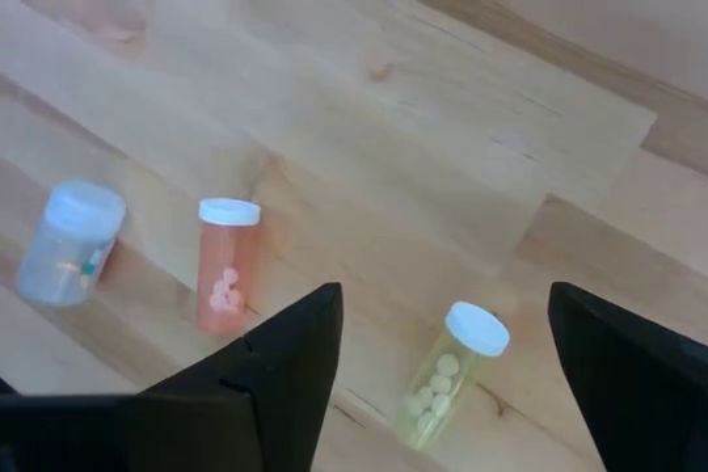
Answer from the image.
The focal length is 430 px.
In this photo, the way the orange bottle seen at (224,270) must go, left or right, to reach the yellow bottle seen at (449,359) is right.
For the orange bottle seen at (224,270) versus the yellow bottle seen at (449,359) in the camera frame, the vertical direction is up.
